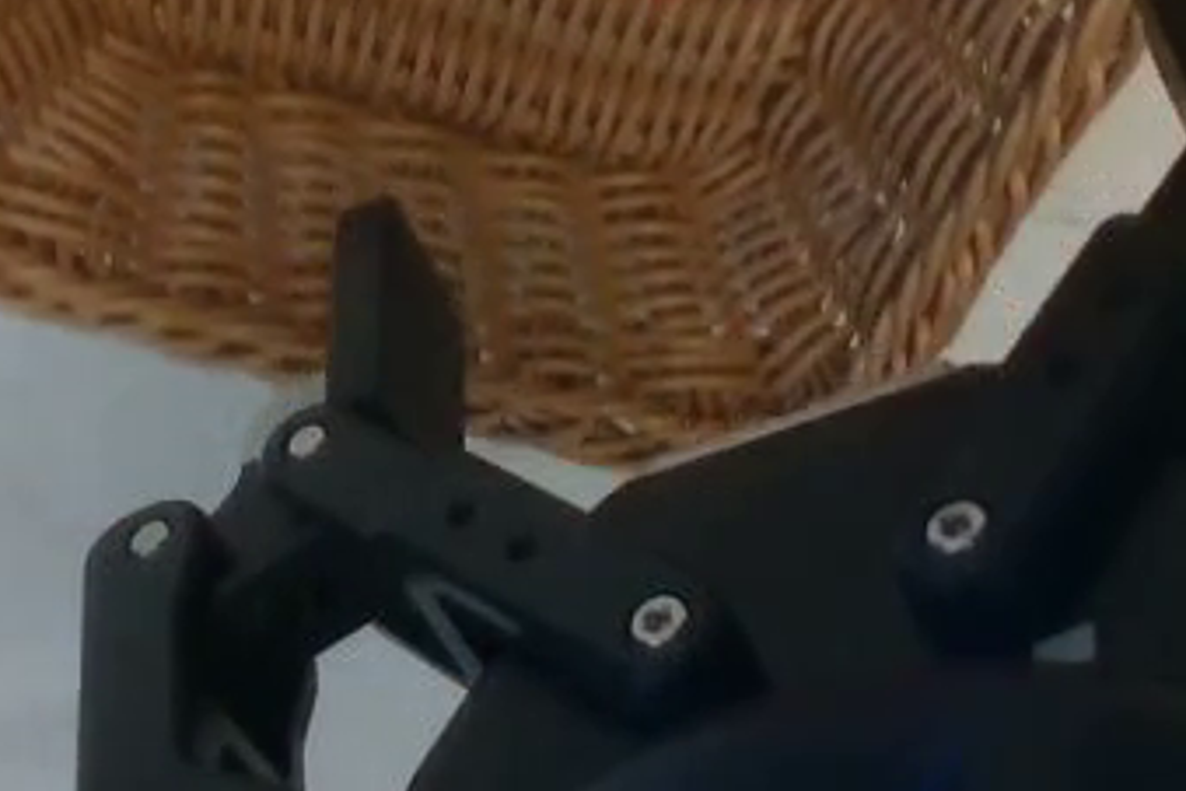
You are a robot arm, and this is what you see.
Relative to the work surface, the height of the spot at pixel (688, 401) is 0.059 meters.
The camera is 0.345 meters above the work surface.
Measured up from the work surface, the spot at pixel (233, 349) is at 0.063 meters.
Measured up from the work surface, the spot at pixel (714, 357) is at 0.051 meters.
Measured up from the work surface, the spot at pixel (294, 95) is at 0.017 meters.
